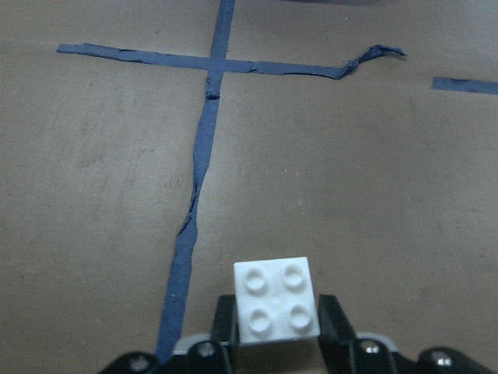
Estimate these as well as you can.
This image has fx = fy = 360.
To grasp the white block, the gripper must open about 3.1 cm.
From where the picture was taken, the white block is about 14.8 cm away.
